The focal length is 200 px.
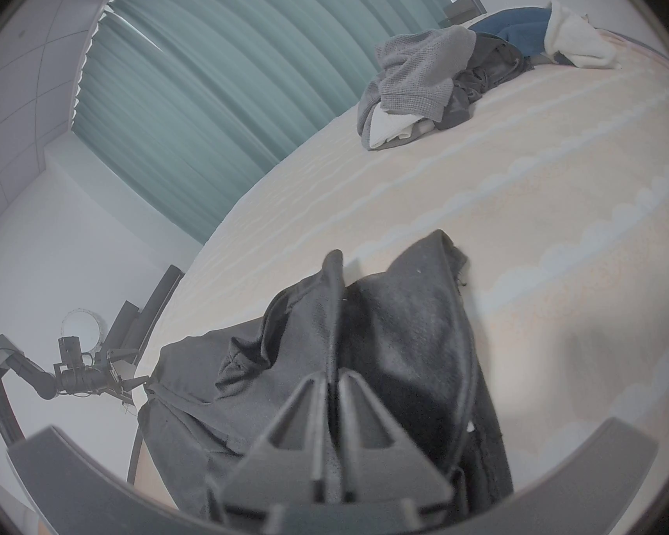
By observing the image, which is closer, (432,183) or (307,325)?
(307,325)

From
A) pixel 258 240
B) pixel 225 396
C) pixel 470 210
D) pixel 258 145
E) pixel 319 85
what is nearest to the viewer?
pixel 470 210

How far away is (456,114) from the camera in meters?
0.183

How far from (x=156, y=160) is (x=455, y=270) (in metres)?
2.445

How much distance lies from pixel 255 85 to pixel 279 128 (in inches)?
13.77

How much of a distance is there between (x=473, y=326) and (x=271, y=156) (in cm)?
168.8

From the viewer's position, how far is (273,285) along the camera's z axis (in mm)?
235

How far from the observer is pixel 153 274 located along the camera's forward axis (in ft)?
6.000

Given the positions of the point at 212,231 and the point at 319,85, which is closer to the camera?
the point at 319,85

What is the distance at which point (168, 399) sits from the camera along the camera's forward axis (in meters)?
0.205

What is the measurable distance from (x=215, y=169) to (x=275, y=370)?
194.6 centimetres

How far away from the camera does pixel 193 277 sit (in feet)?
2.390

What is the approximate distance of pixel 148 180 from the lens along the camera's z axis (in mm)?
1557

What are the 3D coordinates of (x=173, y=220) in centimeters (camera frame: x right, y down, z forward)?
(-194.1, -56.6, 198.9)

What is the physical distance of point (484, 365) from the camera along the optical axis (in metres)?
0.071

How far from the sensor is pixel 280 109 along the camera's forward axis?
44.57 inches

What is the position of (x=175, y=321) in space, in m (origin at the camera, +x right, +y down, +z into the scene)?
(-0.508, 0.173, 0.527)

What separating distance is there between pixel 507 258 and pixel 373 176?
18.9 cm

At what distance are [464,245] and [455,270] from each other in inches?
0.99

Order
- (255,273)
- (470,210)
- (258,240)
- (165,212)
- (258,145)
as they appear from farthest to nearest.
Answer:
(165,212)
(258,145)
(258,240)
(255,273)
(470,210)

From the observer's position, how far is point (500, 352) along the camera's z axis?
0.070 meters

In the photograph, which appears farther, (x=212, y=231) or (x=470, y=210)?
(x=212, y=231)

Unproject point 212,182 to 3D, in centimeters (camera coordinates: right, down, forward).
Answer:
(-112.5, -79.6, 161.2)
